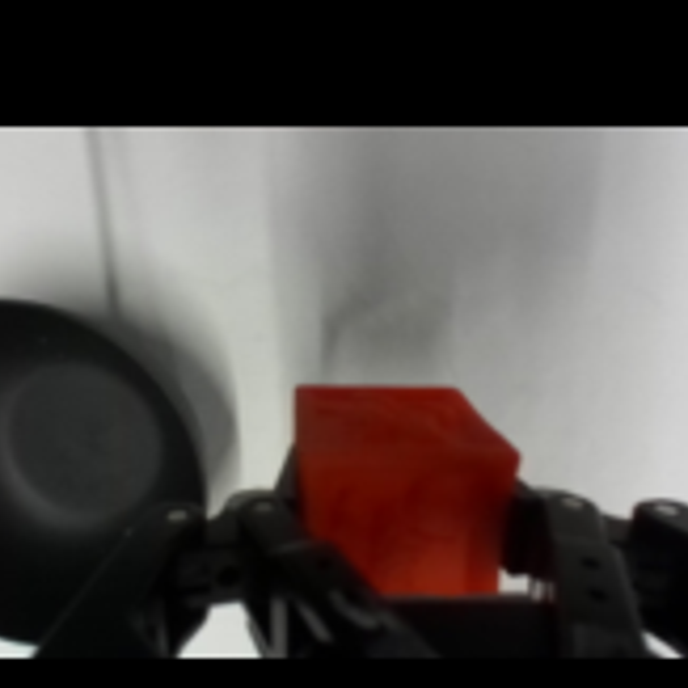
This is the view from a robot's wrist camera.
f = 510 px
Is the red cube seen at (398,487) nearer than 0.085 m to the camera or not?
no
Depth to point (217,571), please.
Looks like 0.103 m.
What's the spatial distance between the red cube seen at (398,487) and point (618,504)?
Best guess: 0.215 m.
For this image, determine the depth of point (335,217).
Estimated at 0.259 m.
